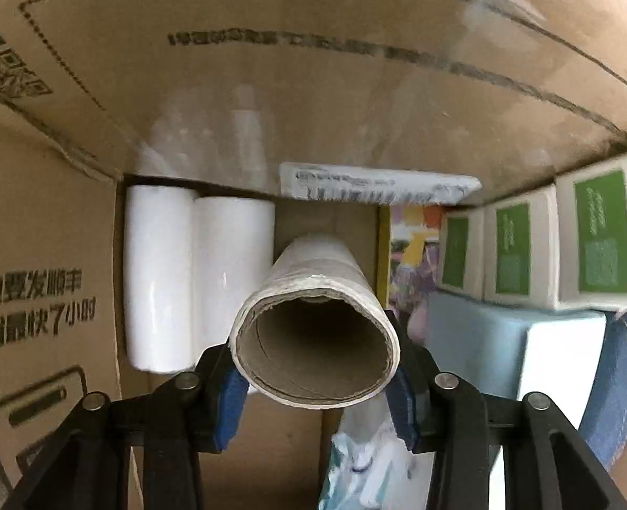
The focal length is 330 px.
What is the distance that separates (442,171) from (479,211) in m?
0.048

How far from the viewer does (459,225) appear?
17.0cm

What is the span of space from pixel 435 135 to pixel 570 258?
71mm

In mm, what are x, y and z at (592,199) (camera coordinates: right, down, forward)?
(104, -18, 86)

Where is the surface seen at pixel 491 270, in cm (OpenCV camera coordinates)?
(8.5, 0.8, 14.0)

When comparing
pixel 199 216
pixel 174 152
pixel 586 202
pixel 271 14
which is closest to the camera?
pixel 271 14

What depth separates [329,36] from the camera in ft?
0.211

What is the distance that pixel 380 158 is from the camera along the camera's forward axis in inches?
4.74

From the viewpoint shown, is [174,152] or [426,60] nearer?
[426,60]

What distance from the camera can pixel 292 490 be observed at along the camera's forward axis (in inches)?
7.44

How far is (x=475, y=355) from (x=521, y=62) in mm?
110

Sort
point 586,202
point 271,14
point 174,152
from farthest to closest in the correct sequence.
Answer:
point 174,152 → point 586,202 → point 271,14

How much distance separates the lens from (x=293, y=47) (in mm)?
69

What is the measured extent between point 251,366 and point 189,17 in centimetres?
9.6

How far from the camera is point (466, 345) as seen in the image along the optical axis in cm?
13.0

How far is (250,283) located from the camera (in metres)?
0.157

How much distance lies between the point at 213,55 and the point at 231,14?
0.016 metres

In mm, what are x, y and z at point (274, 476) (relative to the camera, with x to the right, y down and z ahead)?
(-27, 154, 187)

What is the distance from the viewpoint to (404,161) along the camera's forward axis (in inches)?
4.76

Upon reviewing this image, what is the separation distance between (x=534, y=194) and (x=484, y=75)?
0.074 metres

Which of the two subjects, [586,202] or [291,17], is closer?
[291,17]

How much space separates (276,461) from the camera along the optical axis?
0.187 m

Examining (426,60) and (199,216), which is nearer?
(426,60)
